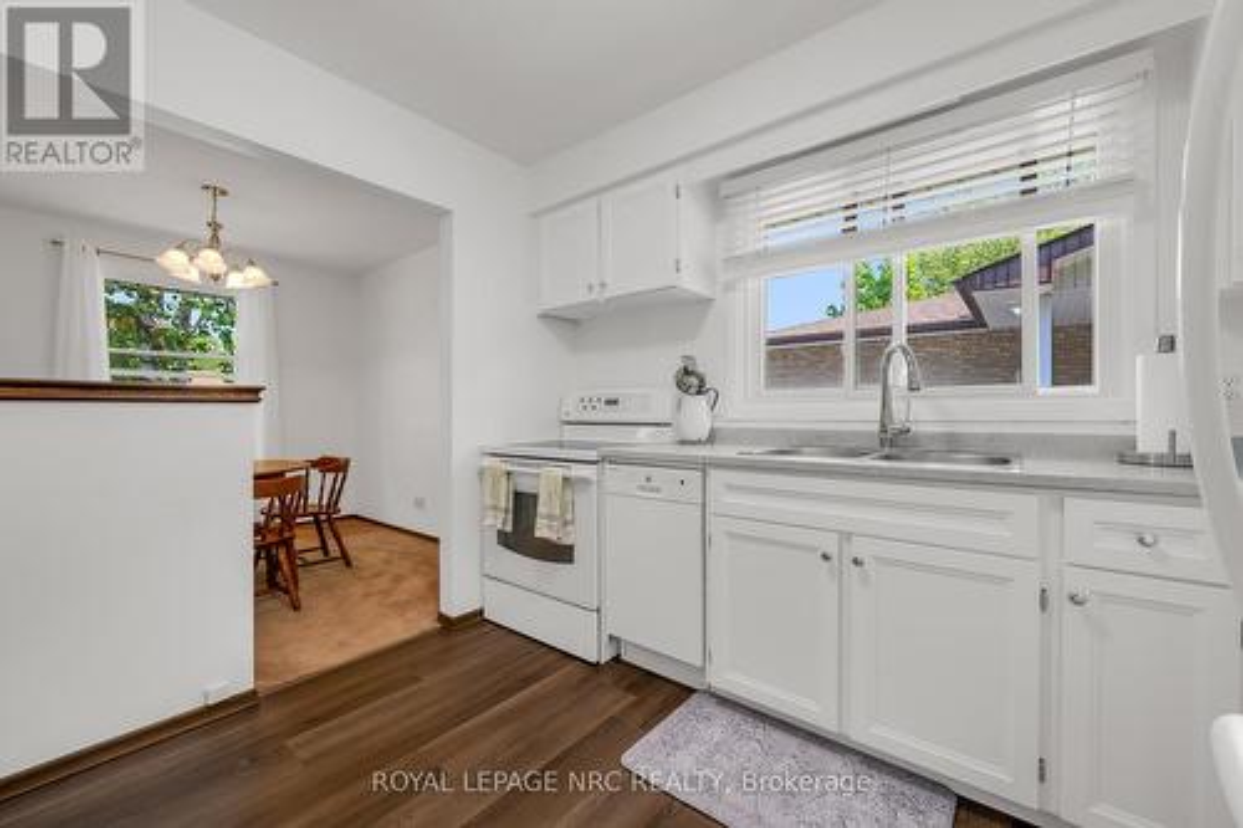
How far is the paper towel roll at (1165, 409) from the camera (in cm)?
141.9
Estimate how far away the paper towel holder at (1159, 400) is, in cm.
140.2
